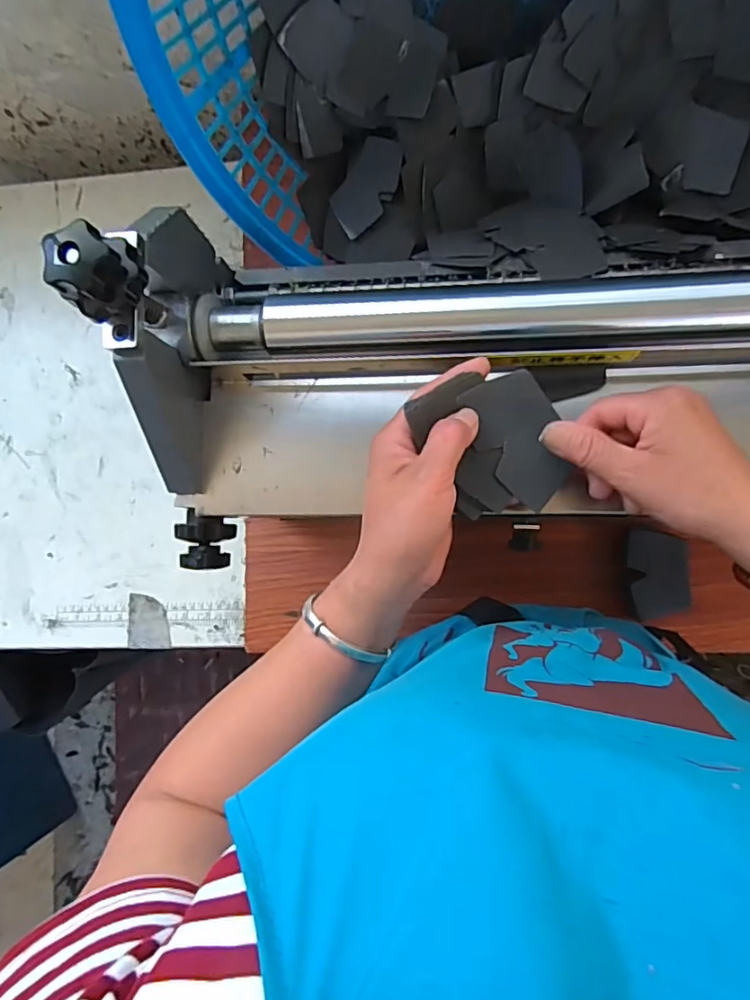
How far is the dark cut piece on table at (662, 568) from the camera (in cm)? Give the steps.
Opposite edges: (646, 527), (654, 620)
True size ~ 8.8 cm
Apparent size = sqrt((654 - 646)**2 + (620 - 527)**2) = 93 px
Focal length ~ 560 px
Depth = focal length * true size / apparent size = 560 * 8.8 / 93 = 53.0 cm
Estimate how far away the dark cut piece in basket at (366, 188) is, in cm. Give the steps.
Opposite edges: (398, 142), (345, 234)
True size ~ 9.5 cm
Apparent size = sqrt((398 - 345)**2 + (234 - 142)**2) = 106 px
Depth = focal length * true size / apparent size = 560 * 9.5 / 106 = 50.2 cm
